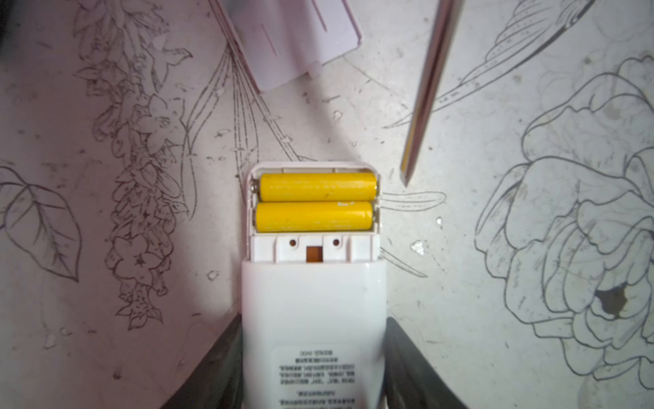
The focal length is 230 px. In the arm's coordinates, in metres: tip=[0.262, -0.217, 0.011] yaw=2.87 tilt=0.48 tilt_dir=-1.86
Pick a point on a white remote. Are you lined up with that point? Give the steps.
White remote: at (313, 311)
Where the gripper would land: (311, 332)
Offset right in the image ≈ 0.000 m
Offset up in the image ≈ 0.015 m
Image right, in the arm's axes = (cos(yaw), sin(yaw)) = (cos(2.87), sin(2.87)) = (-0.963, 0.268)
Image up, in the arm's axes = (-sin(yaw), cos(yaw)) = (-0.268, -0.963)
Move = offset right × image right + offset up × image up = 0.000 × (-0.963, 0.268) + 0.015 × (-0.268, -0.963) = (-0.004, -0.014) m
Goal = tip + move = (0.262, -0.217) + (-0.004, -0.014) = (0.258, -0.231) m
Length of the move = √((-0.004)² + (-0.014)²) = 0.015 m
Lined up (within 0.02 m)? 0.015 < 0.02, so yes
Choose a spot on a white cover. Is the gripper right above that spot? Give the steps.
White cover: at (290, 39)
Where the gripper would land: (311, 332)
Offset right in the image ≈ -0.009 m
Offset up in the image ≈ 0.114 m
Image right, in the arm's axes = (cos(yaw), sin(yaw)) = (cos(2.87), sin(2.87)) = (-0.963, 0.268)
Image up, in the arm's axes = (-sin(yaw), cos(yaw)) = (-0.268, -0.963)
Move = offset right × image right + offset up × image up = -0.009 × (-0.963, 0.268) + 0.114 × (-0.268, -0.963) = (-0.022, -0.112) m
Goal = tip + move = (0.262, -0.217) + (-0.022, -0.112) = (0.240, -0.329) m
Length of the move = √((-0.022)² + (-0.112)²) = 0.114 m
Lined up (within 0.02 m)? 0.114 ≥ 0.02, so no
